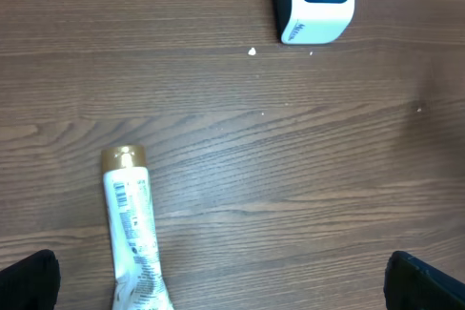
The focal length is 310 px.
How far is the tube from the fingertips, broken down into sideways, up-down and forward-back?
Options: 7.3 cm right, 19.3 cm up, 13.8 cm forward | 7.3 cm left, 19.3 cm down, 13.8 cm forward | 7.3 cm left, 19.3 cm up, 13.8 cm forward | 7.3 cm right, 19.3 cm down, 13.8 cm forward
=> 7.3 cm left, 19.3 cm down, 13.8 cm forward
